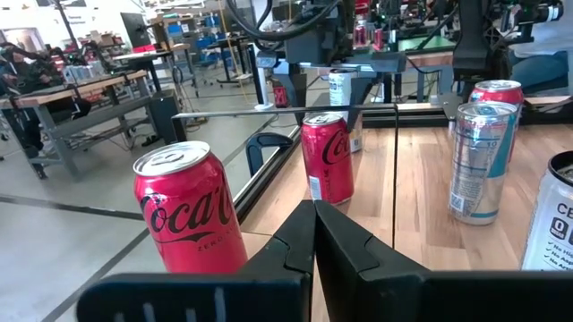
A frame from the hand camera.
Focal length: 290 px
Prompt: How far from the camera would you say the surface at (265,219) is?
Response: about 41.1 cm

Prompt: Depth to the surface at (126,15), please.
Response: about 369.0 cm

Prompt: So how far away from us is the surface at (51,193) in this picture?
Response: about 270.2 cm

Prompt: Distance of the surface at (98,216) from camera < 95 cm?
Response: nope

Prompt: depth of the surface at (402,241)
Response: about 33.3 cm

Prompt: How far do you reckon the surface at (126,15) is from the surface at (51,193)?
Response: about 240.5 cm

